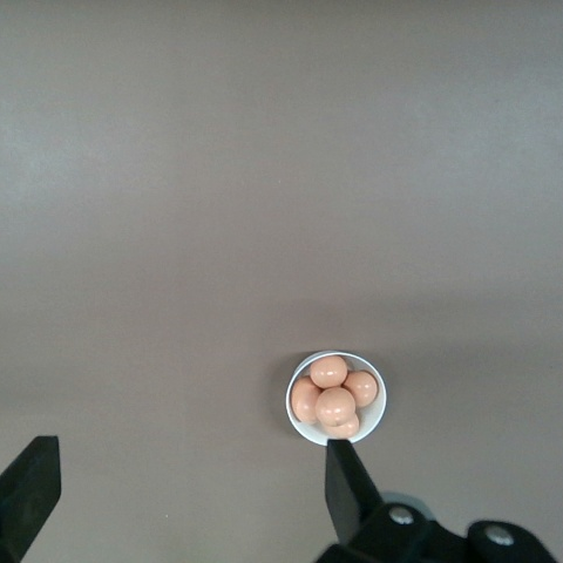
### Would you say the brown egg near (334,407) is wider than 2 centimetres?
Yes.

